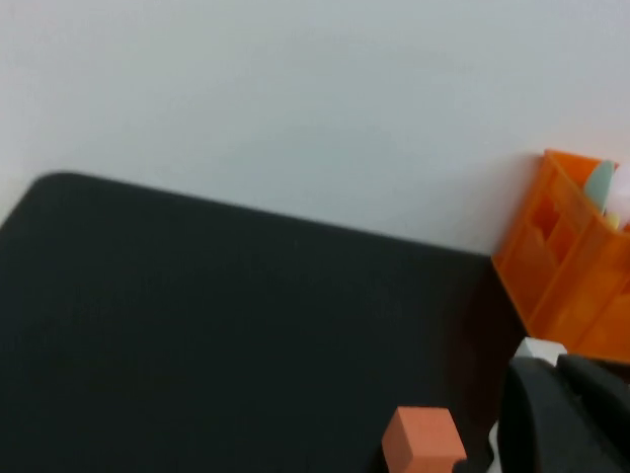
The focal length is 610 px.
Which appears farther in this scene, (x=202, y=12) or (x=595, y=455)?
(x=202, y=12)

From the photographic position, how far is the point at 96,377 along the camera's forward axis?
41.1 centimetres

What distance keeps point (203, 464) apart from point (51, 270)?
0.213 meters

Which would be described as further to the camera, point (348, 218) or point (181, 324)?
point (348, 218)

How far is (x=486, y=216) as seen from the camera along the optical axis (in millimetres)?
647

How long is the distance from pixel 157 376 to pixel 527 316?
1.122ft

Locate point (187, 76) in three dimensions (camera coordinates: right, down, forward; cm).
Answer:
(-11.5, -14.5, 56.0)

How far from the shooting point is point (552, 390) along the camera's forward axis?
95 millimetres

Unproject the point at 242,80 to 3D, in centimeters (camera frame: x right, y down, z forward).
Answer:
(-6.6, -14.2, 56.2)

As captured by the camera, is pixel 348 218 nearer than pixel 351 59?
No

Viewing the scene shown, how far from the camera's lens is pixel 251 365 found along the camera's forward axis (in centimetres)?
45.2

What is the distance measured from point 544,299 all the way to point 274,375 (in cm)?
25.6

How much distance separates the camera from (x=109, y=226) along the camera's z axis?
554 millimetres

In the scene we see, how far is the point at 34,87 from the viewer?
56.3 centimetres

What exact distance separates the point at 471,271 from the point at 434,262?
0.040 m

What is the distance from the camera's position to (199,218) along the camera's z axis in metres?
0.599

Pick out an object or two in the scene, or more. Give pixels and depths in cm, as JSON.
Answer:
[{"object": "holder", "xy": [579, 289], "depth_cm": 50.6}, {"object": "orange cube", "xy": [422, 445], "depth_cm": 37.9}]

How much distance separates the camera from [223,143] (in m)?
0.597
